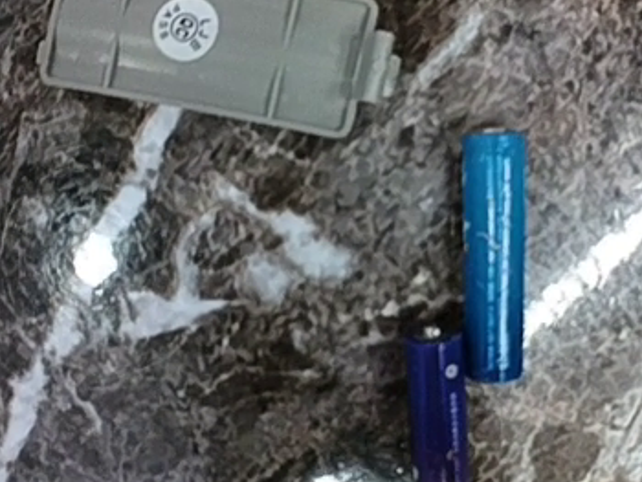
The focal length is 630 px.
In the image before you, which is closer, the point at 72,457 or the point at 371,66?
the point at 371,66

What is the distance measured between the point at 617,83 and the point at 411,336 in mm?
58

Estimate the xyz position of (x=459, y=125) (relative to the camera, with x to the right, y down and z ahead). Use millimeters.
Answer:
(23, -20, 103)

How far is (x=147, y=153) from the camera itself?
106 mm

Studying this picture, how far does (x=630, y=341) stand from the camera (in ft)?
0.361

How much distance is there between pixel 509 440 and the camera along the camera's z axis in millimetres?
114

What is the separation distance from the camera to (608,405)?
0.112 meters

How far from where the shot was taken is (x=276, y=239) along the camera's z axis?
0.354 feet

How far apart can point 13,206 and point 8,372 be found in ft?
0.109

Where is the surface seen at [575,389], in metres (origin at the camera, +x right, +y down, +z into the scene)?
(0.048, 0.029, 0.112)

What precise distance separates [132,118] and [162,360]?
0.142ft

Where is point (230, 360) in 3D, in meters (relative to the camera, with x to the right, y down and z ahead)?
(-0.017, 0.021, 0.112)

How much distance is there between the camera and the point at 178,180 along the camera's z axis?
0.349 ft

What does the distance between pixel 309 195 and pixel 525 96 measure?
41 mm

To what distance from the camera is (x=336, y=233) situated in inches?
4.23

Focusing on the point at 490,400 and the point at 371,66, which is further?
the point at 490,400

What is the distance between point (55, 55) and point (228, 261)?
4.8 centimetres

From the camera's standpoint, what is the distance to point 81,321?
0.112 metres

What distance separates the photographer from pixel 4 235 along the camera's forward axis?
0.109m

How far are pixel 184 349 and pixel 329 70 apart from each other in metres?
0.055
